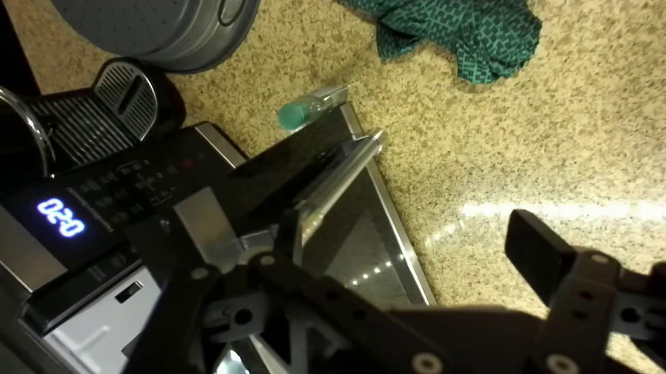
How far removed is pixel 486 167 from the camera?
1.344 feet

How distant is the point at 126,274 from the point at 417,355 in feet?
1.002

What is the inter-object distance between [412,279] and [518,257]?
0.316 meters

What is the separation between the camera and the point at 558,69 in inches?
13.94

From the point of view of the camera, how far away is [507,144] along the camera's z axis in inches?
15.50

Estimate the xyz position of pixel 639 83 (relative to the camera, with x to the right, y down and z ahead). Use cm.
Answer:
(26.9, -9.3, 33.8)

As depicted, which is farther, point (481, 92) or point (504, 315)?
point (481, 92)

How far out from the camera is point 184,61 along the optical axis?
1.482 ft

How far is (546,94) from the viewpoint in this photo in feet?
1.198

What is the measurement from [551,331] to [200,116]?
503mm

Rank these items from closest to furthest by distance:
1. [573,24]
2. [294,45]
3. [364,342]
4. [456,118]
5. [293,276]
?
[364,342]
[293,276]
[573,24]
[456,118]
[294,45]

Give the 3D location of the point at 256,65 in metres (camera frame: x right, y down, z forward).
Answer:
(-0.094, -0.146, 0.456)

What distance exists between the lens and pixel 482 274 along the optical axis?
0.459 m

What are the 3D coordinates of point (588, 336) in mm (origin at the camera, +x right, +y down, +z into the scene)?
(52, 30, 78)

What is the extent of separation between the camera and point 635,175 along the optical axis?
14.40 inches

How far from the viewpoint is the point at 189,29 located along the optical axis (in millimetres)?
394

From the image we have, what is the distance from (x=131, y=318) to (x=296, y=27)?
0.329 metres

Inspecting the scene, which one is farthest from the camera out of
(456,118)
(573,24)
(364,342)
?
(456,118)

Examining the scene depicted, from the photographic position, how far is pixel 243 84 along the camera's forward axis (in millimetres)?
470

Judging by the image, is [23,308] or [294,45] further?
[294,45]

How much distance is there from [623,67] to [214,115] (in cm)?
44.6

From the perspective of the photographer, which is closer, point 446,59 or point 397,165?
point 446,59
